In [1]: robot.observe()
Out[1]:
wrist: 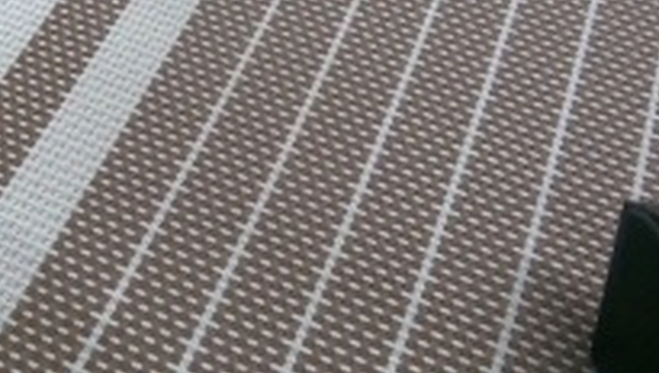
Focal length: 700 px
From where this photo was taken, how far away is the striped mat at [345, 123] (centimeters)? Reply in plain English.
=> Around 11.4 centimeters.
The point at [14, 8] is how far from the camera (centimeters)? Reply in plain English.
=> About 11.4 centimeters.
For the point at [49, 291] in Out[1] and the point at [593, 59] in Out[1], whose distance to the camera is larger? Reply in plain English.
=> The point at [593, 59] in Out[1] is the more distant one.
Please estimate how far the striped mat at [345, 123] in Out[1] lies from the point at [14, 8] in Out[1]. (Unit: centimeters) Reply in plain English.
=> roughly 6.0 centimeters
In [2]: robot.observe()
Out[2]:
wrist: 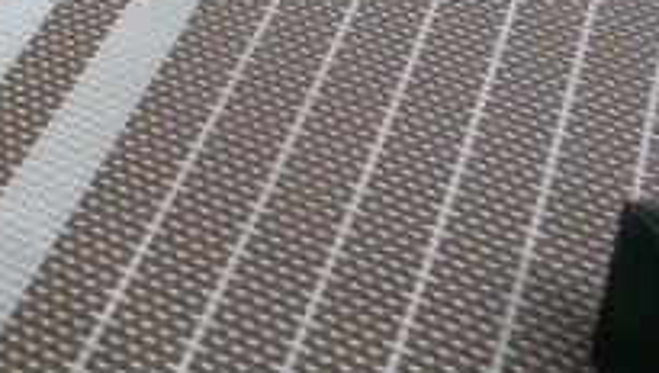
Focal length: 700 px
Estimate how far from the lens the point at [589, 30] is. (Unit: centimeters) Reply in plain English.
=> Approximately 13.1 centimeters.
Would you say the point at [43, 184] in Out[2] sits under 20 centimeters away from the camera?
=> Yes
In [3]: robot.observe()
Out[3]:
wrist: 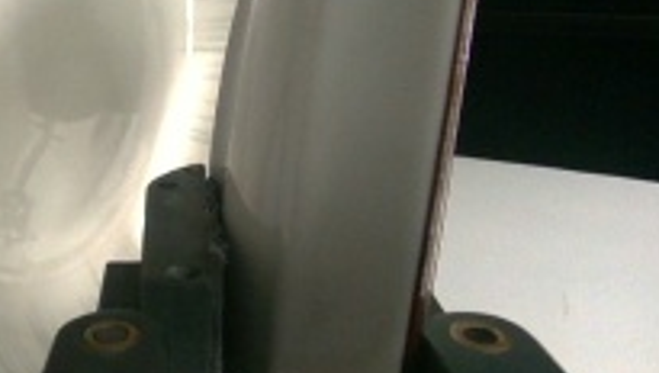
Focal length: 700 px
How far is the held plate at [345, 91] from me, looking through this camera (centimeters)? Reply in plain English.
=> It's 7.0 centimeters away.
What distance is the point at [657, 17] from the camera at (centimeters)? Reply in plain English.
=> I'd estimate 135.3 centimeters.
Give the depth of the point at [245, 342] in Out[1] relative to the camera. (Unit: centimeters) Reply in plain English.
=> Approximately 9.5 centimeters.
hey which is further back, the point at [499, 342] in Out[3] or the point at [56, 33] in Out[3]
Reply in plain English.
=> The point at [56, 33] in Out[3] sits farther back.
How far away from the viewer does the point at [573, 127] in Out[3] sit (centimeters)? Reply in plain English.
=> I'd say 139.7 centimeters.
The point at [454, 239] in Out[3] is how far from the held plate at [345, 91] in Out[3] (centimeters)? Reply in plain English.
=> My estimate is 175.5 centimeters.
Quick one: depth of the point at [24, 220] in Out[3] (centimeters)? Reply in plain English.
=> 19.1 centimeters.
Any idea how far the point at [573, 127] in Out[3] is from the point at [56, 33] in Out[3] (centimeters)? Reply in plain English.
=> roughly 131.0 centimeters
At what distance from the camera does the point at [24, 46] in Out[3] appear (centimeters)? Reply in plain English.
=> 18.2 centimeters from the camera.
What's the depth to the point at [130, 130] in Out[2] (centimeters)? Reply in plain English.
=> Depth: 10.7 centimeters.
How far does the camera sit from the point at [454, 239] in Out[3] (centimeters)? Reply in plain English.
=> Maybe 179.5 centimeters.
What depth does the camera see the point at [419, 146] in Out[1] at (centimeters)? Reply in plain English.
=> 11.4 centimeters from the camera.
